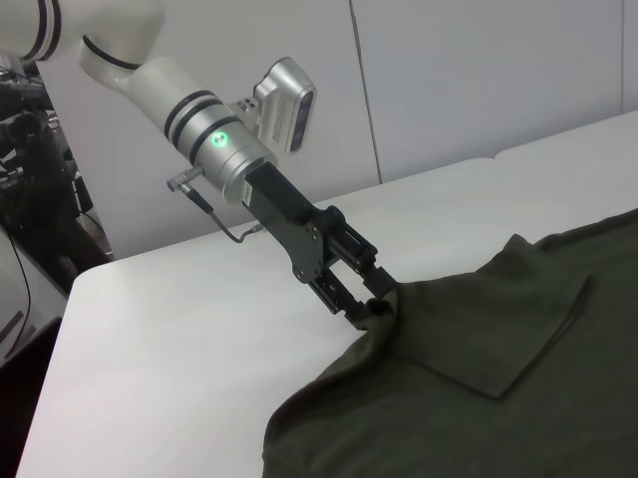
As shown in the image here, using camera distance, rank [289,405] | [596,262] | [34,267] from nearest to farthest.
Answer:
[289,405] < [596,262] < [34,267]

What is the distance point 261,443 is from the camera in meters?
0.461

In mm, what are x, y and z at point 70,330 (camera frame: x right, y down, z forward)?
(-287, 101, 686)

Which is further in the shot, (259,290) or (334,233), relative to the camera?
(259,290)

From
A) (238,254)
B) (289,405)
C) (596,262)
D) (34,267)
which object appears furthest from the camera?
(34,267)

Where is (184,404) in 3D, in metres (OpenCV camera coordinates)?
(-0.120, 0.141, 0.521)

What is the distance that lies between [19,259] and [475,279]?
58.58 inches

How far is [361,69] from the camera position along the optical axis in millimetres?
832

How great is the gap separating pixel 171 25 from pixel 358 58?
24.6 cm

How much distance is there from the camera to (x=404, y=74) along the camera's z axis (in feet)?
2.777

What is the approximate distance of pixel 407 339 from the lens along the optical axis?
529 mm

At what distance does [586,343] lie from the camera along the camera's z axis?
1.561ft

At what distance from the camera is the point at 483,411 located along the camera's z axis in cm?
43.5

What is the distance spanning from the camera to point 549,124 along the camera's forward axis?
3.040 feet

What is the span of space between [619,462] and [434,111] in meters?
0.604

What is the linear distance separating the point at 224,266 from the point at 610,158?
511 millimetres

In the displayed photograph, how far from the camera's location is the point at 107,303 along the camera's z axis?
2.387 ft

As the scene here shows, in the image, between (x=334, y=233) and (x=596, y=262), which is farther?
(x=596, y=262)

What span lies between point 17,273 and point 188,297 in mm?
1234

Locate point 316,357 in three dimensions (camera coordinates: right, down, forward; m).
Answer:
(-0.008, 0.104, 0.540)

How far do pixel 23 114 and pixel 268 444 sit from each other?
1.230 metres

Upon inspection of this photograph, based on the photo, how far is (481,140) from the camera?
3.008 feet

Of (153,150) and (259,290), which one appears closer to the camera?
(259,290)
